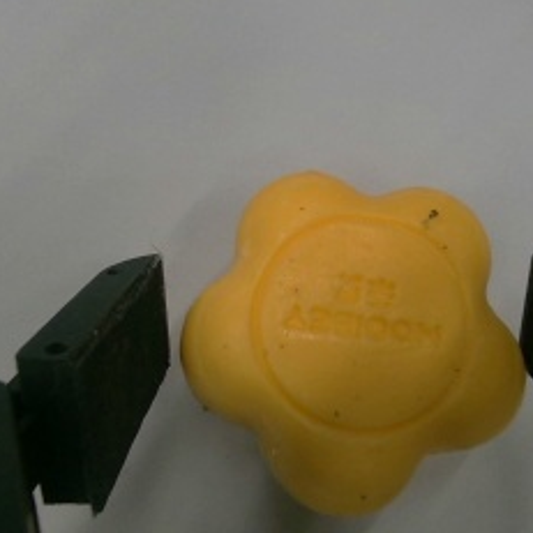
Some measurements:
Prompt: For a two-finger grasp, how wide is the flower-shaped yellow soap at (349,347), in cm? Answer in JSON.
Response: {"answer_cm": 5.9}

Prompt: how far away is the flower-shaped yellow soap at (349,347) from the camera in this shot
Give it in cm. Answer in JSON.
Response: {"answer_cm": 8.6}

